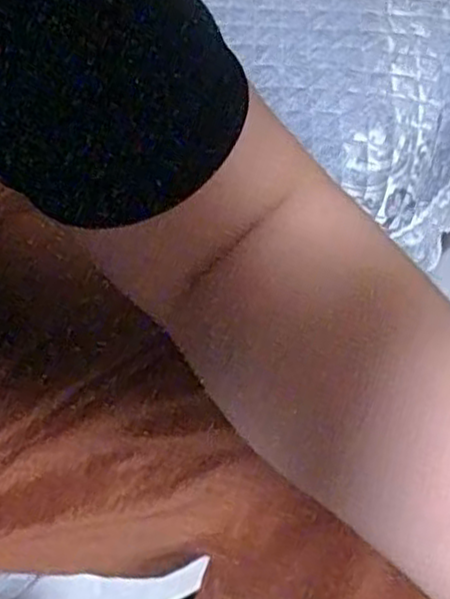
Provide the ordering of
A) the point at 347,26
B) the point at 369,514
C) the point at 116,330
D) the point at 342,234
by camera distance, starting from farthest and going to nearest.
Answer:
the point at 347,26
the point at 116,330
the point at 342,234
the point at 369,514

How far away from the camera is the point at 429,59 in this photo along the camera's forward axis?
23.59 inches

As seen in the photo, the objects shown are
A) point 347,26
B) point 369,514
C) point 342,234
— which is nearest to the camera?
point 369,514

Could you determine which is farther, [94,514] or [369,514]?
[94,514]

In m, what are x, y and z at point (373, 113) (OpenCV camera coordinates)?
(0.120, -0.151, 0.571)

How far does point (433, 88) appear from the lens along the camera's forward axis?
59.3 cm

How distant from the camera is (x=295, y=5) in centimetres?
61.9

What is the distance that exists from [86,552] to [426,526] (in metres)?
0.273

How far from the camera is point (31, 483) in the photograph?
39.4cm

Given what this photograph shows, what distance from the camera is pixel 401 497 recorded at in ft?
0.758

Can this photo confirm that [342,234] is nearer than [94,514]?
Yes

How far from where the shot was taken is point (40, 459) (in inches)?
15.36

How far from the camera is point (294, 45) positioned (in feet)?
1.963

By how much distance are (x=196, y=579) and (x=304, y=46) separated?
517 mm

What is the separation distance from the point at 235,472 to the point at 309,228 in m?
0.115

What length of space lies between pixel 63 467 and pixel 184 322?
0.382ft

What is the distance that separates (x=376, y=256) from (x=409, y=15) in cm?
43.3

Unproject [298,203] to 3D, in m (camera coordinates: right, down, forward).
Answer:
(0.029, -0.038, 0.284)

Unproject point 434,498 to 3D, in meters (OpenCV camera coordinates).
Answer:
(0.063, 0.059, 0.222)

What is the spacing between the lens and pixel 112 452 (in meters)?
0.364

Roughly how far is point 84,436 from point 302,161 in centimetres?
17.6

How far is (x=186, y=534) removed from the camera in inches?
15.30

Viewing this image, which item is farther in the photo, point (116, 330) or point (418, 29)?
point (418, 29)
